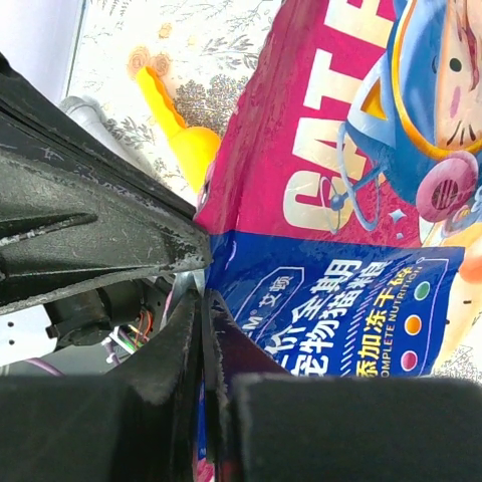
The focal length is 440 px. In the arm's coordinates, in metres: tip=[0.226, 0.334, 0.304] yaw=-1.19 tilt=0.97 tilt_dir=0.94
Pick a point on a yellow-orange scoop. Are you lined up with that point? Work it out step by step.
Yellow-orange scoop: at (193, 141)
Spot straight below the gripper: (409, 238)
Gap right in the picture ≈ -0.206 m
Gap up in the picture ≈ 0.096 m
Picture right, in the arm's axes = (cos(yaw), sin(yaw)) = (cos(-1.19), sin(-1.19)) = (0.372, -0.928)
Picture up, in the arm's axes = (-sin(yaw), cos(yaw)) = (0.928, 0.372)
Move = gap right × picture right + gap up × picture up = -0.206 × (0.372, -0.928) + 0.096 × (0.928, 0.372) = (0.012, 0.227) m
Goal = tip + move = (0.226, 0.334) + (0.012, 0.227) = (0.238, 0.561) m
Length of the move = √(0.012² + 0.227²) = 0.227 m
Lined up (within 0.02 m)? 0.227 ≥ 0.02, so no
